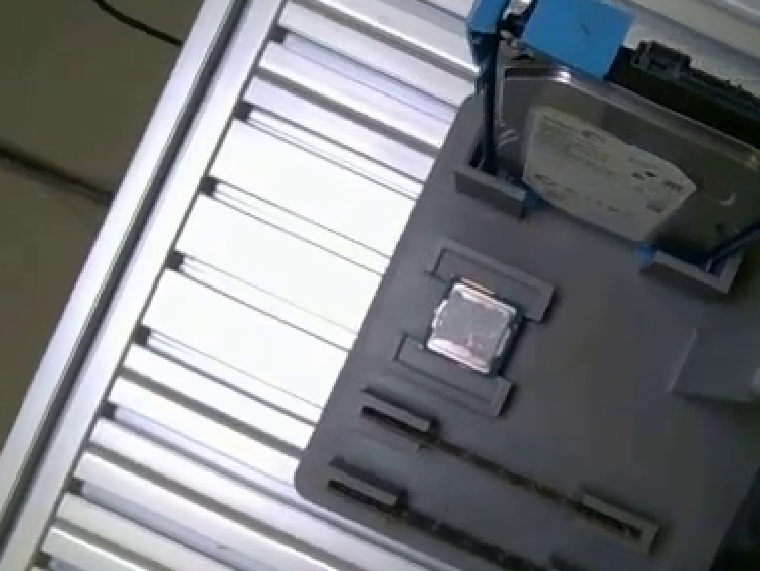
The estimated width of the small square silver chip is 3.6 centimetres.
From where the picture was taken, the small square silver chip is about 35.7 centimetres away.
